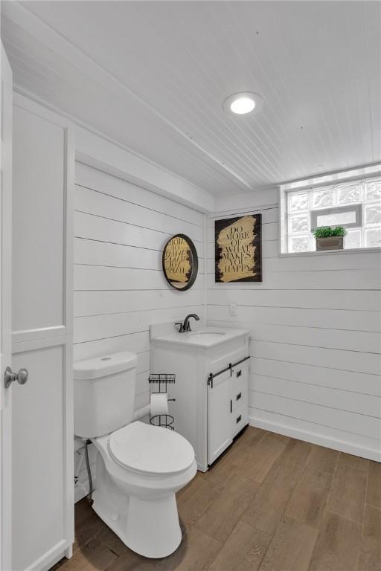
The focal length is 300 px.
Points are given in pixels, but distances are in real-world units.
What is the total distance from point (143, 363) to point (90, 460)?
0.70 m

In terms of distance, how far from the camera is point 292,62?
4.03 ft

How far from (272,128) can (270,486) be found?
7.21 ft

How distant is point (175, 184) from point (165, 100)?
0.97 metres

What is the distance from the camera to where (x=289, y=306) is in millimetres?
2588

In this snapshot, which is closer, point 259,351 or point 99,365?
point 99,365

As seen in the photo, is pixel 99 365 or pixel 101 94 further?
pixel 99 365

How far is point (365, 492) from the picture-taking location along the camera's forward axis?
6.19ft

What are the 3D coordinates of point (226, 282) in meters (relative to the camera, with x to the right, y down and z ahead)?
(0.35, -0.03, 2.91)

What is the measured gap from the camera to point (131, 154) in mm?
2025

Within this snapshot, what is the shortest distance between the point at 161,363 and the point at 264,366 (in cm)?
99

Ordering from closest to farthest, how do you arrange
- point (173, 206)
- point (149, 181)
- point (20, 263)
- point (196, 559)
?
point (20, 263), point (196, 559), point (149, 181), point (173, 206)

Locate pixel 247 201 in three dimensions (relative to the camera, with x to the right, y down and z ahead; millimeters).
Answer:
(530, -786, 2814)

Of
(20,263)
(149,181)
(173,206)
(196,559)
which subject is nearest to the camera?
(20,263)

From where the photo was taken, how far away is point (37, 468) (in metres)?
1.27

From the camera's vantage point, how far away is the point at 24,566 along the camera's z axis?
1226mm

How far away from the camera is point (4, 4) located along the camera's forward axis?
96 cm

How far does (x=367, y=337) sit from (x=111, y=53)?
2.35m

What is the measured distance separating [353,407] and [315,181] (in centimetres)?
180

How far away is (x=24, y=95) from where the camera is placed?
1423mm

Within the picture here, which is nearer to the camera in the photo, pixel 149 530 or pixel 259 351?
pixel 149 530

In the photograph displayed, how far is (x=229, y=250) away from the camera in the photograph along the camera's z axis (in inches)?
114

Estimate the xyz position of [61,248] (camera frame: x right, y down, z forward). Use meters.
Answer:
(-0.58, -0.16, 1.35)
